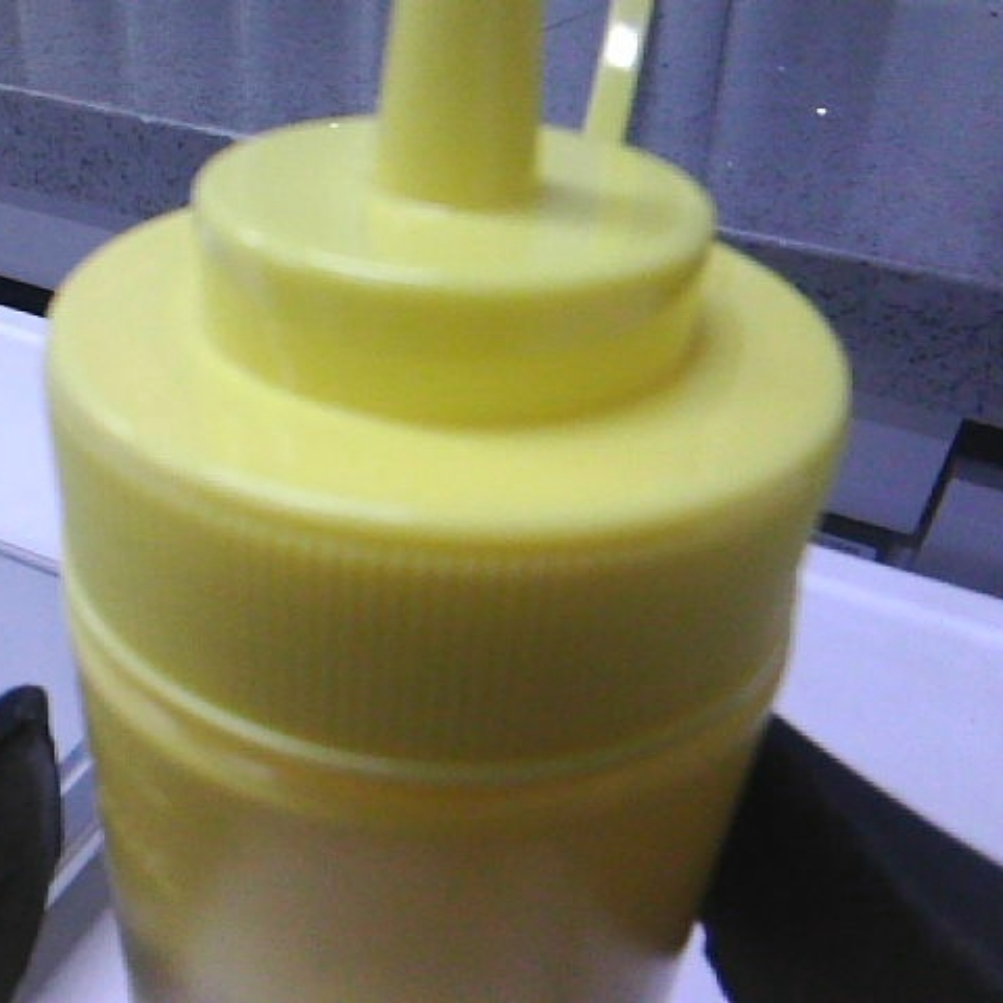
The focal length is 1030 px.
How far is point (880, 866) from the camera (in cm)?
7.5
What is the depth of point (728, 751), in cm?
8.3
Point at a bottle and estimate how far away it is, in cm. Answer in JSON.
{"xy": [435, 544], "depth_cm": 5.8}
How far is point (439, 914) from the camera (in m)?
0.073
